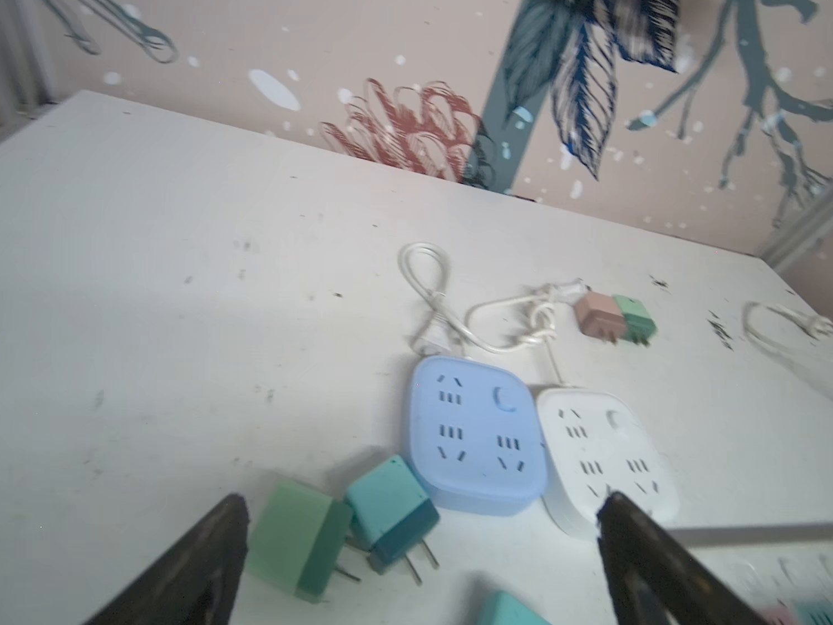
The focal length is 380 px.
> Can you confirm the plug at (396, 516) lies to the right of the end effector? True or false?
false
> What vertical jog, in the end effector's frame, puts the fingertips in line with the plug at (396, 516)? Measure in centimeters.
In the gripper's frame, the vertical correction needed to align with the plug at (396, 516) is 11 cm down.
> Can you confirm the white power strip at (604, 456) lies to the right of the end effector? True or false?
true
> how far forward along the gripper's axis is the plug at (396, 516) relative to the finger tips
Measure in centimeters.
Approximately 8 cm.
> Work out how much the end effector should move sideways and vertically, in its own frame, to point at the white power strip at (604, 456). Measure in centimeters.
To line the gripper up with the white power strip at (604, 456) in its own frame, it should move 14 cm right and 13 cm down.
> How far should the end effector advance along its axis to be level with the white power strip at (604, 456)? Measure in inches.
The white power strip at (604, 456) is 5 in ahead.
